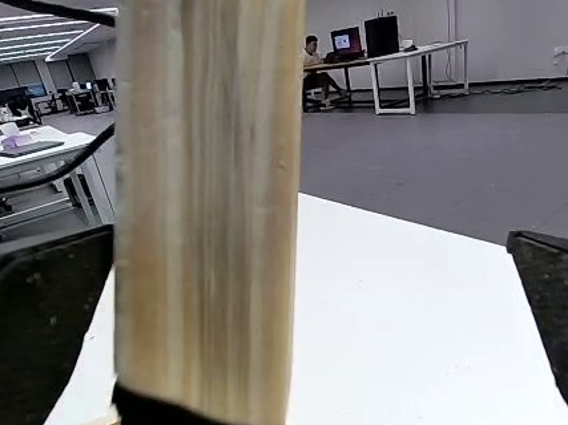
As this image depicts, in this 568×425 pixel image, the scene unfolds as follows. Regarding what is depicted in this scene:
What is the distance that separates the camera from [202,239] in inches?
3.11

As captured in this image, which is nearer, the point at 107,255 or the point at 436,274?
the point at 107,255

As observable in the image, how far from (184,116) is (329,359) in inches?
12.37

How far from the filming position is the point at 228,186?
78 millimetres

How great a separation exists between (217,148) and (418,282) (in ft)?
1.259

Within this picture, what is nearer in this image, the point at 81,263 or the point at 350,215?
the point at 81,263

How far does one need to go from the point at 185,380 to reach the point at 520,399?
0.931ft

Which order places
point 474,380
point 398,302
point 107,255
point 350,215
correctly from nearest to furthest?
point 107,255
point 474,380
point 398,302
point 350,215

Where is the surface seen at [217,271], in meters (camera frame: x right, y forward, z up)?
(-0.013, 0.079, -0.011)

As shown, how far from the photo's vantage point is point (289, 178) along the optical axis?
0.079 m

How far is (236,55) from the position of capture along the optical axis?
73 millimetres

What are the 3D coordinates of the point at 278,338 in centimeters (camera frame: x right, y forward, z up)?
(-0.1, 8.1, -2.5)

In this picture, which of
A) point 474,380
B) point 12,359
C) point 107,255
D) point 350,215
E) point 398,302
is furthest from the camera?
point 350,215

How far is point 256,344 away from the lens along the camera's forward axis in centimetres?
7.9

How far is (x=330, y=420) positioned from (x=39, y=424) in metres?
0.261

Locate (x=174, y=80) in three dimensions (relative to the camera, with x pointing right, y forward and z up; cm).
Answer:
(-2.0, 7.6, 2.4)

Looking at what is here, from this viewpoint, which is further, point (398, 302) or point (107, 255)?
point (398, 302)

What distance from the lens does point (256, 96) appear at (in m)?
0.075

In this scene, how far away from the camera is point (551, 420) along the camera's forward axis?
253 millimetres

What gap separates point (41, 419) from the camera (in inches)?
2.89

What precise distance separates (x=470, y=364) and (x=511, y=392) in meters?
0.036

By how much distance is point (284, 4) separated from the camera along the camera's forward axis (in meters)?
0.072
